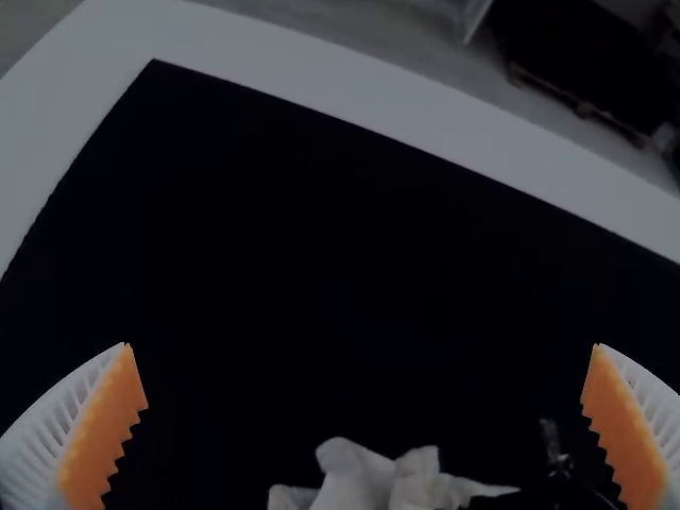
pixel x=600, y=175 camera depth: 107.3 cm
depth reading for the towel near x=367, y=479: 47.4 cm
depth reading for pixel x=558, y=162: 102.5 cm
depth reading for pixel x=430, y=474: 50.1 cm
